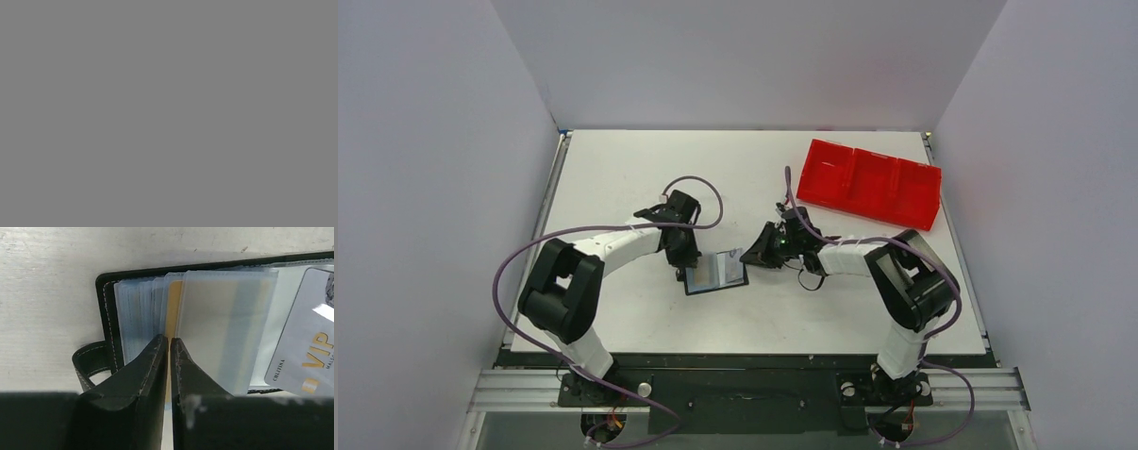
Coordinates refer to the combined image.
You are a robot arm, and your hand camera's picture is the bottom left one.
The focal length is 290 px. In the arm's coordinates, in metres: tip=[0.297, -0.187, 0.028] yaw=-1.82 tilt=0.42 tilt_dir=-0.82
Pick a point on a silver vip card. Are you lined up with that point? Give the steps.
Silver vip card: pixel (323, 342)
Where the gripper would land: (165, 331)
Gap right in the image: about 0.096 m
Gap up in the image: about -0.016 m
Image right, in the arm's axes = (cos(yaw), sin(yaw)) = (cos(-1.82), sin(-1.82)) = (-0.247, -0.969)
Image up, in the arm's axes = (-sin(yaw), cos(yaw)) = (0.969, -0.247)
Move = gap right * image right + gap up * image up = 0.096 * (-0.247, -0.969) + (-0.016) * (0.969, -0.247) = (-0.039, -0.089) m
Goal = tip + move = (0.297, -0.187) + (-0.039, -0.089) = (0.258, -0.276) m
Length of the move = sqrt((-0.039)^2 + (-0.089)^2) = 0.097 m
Lined up (within 0.02 m)? 0.097 >= 0.02, so no
